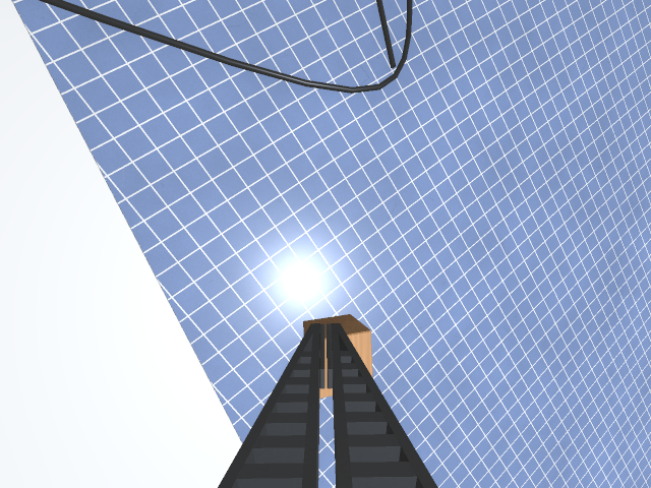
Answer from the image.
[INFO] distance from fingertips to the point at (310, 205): 7.0 centimetres
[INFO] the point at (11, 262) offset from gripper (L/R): 13.4 centimetres to the left
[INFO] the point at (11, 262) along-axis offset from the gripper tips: 0.9 centimetres
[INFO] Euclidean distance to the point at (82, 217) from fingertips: 12.0 centimetres
